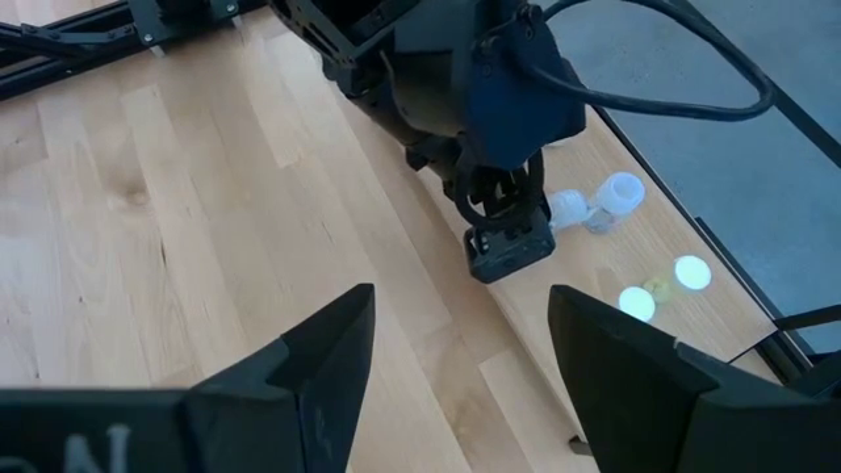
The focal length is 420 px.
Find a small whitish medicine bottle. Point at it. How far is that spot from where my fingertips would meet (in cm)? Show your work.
Where the fingertips would meet: at (457, 304), depth ≈ 10.9 cm
Small whitish medicine bottle: at (620, 195), depth ≈ 34.3 cm
Ahead = object depth - fingertip depth = 34.3 - 10.9 = 23.4 cm
Right of the fingertips ≈ 15.6 cm
Down from the fingertips ≈ -4.9 cm
Straight-line distance = √(ahead² + right² + down²) = √(23.4² + 15.6² + (-4.9)²) = 28.5 cm
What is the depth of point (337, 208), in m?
0.461
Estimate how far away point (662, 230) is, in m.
0.390
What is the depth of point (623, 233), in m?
0.391
